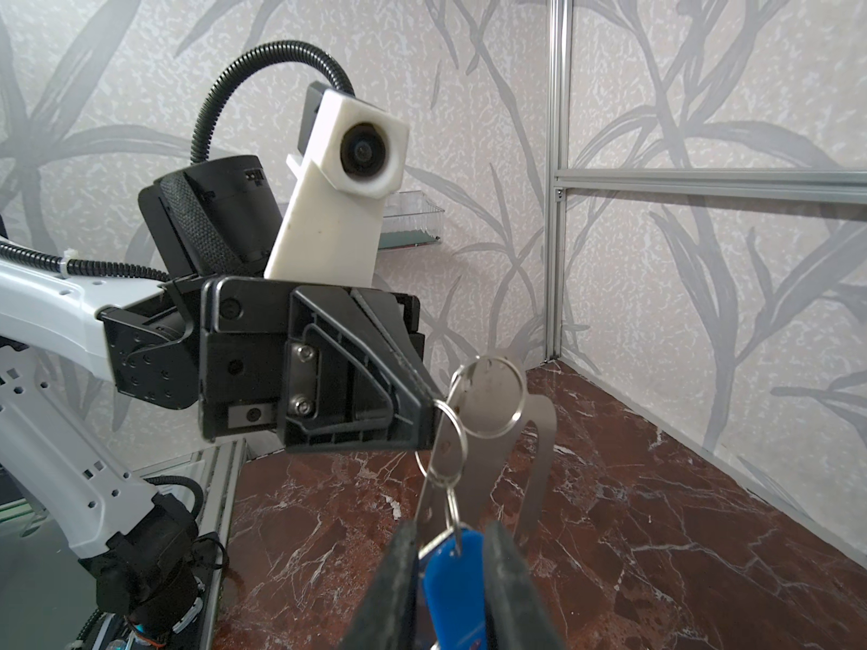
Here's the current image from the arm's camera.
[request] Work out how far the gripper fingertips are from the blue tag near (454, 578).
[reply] About 16 millimeters
